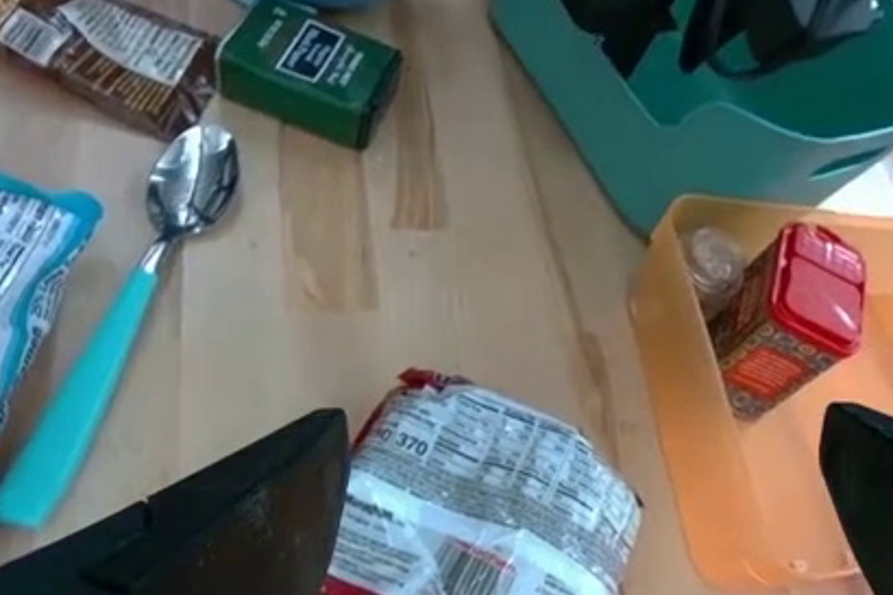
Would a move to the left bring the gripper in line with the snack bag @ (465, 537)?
Yes
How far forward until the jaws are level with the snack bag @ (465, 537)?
4.8in.
